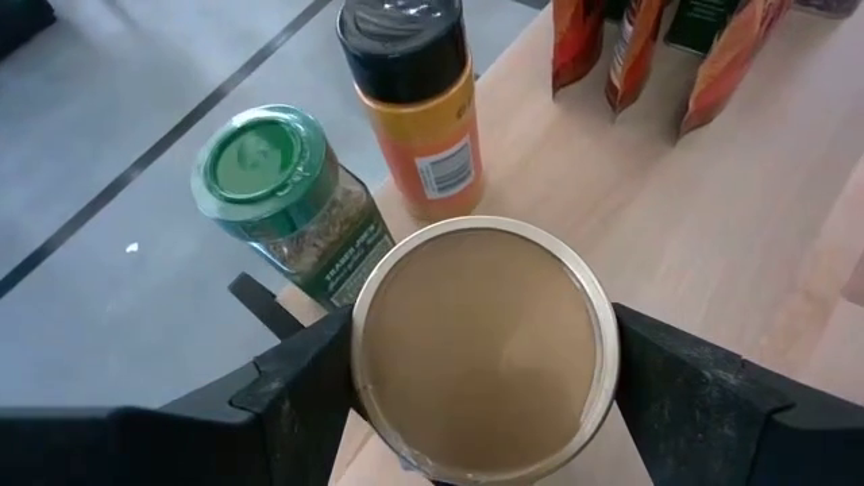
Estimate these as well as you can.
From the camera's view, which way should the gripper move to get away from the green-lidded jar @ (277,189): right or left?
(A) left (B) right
B
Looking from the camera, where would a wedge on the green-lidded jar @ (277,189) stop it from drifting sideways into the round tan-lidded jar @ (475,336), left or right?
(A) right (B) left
A
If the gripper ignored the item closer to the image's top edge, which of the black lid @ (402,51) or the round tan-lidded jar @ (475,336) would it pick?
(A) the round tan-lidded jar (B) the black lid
A
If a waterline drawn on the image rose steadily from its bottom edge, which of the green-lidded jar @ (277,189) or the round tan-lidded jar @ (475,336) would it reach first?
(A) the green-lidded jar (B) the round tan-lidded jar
B
